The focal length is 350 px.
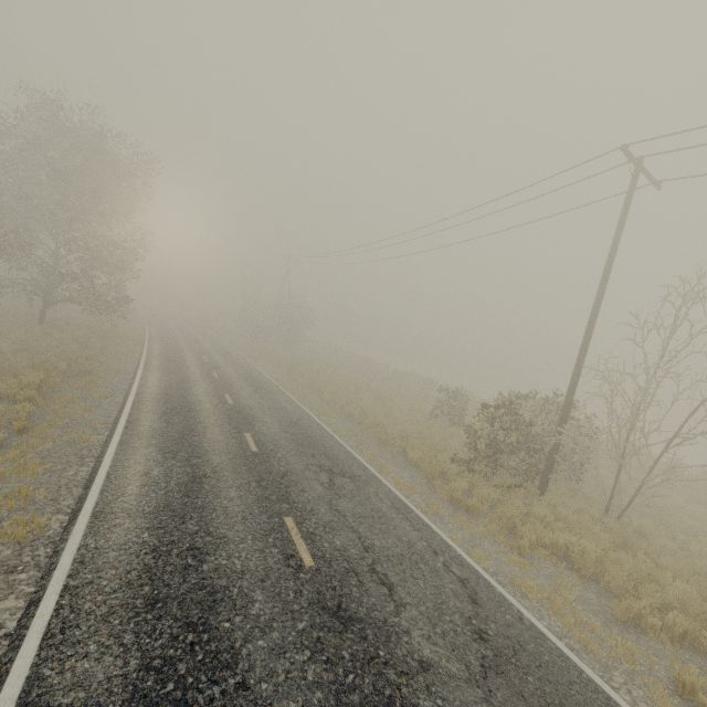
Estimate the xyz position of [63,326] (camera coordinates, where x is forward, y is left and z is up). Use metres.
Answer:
(24.12, 19.79, 1.85)

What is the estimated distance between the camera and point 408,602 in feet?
19.2

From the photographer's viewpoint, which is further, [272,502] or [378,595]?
[272,502]

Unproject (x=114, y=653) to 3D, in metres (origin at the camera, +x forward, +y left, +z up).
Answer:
(4.14, 2.80, -3.51)

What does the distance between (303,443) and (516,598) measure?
7.43m

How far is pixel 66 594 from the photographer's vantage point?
189 inches

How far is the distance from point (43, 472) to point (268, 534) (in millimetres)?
5325

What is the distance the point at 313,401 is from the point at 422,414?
7.76 meters

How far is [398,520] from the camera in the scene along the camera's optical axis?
8516mm

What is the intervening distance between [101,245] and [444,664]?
27978 mm

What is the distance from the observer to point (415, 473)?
1244cm

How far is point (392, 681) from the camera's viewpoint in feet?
14.6

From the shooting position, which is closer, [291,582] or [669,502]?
[291,582]

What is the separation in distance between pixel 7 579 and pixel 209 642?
10.4 feet

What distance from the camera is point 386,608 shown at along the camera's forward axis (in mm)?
5629

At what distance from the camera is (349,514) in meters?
8.23

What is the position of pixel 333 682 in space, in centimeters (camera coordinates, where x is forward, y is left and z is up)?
(428, 25, -398)

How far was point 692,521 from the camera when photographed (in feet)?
41.6

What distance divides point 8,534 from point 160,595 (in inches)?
116

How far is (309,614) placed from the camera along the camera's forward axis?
518 cm

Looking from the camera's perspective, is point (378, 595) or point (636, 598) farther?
point (636, 598)

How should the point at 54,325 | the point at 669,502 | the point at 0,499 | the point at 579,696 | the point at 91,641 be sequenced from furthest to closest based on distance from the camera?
the point at 54,325 > the point at 669,502 > the point at 0,499 > the point at 579,696 > the point at 91,641

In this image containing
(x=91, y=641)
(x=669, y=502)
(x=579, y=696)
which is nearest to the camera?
(x=91, y=641)
